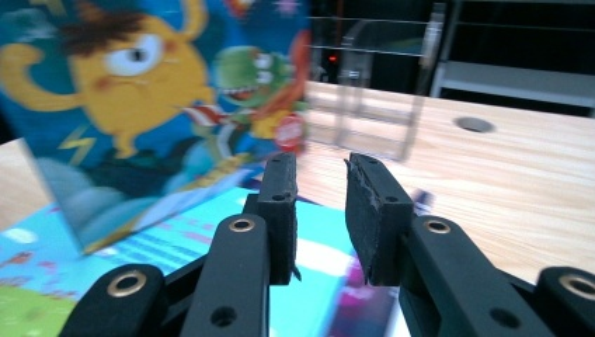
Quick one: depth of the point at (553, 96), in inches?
60.2 in
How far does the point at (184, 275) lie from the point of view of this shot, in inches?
2.6 in
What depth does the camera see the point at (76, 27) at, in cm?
17.3 cm
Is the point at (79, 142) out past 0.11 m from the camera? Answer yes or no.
yes
